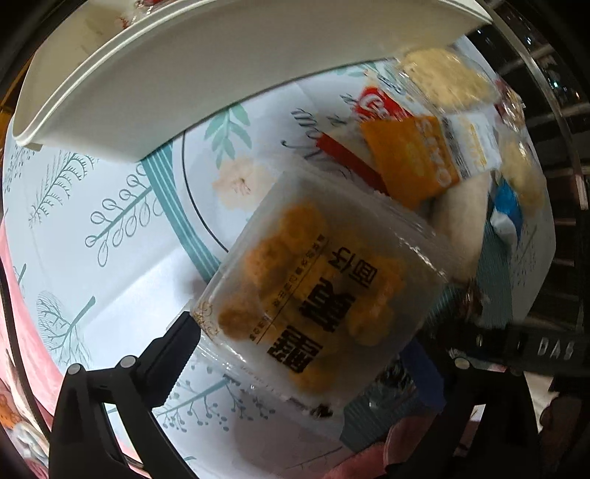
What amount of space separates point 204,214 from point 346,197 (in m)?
0.077

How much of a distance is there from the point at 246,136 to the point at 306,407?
147 mm

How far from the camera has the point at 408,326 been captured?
0.088 metres

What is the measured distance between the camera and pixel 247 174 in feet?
0.395

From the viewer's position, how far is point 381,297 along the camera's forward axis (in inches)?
3.47

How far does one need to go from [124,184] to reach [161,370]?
0.115m

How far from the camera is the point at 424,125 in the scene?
0.315ft

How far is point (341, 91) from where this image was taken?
0.121m

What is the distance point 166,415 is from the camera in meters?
0.129

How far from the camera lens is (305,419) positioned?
0.142 metres

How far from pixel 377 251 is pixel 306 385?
6.7 centimetres

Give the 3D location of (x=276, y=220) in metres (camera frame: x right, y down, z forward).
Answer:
(-0.007, -0.012, 0.092)

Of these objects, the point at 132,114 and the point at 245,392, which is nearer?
the point at 132,114

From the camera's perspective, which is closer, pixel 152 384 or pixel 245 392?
pixel 152 384

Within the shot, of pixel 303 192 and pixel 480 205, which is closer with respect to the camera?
pixel 303 192

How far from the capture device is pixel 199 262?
0.400 feet

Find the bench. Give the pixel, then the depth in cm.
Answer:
[110, 236], 11.4 cm

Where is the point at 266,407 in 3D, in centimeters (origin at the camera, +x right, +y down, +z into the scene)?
(-2.0, 11.6, 13.8)
